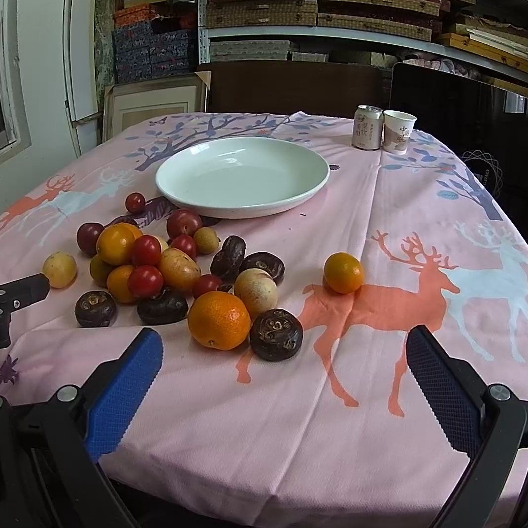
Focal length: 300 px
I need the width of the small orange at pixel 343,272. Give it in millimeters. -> 37 millimeters
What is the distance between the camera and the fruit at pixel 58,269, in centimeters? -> 25.5 centimeters
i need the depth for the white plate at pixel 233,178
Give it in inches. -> 18.3 inches
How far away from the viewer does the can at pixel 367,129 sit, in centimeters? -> 59.4 centimeters
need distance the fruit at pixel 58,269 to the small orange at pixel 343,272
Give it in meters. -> 0.293 meters
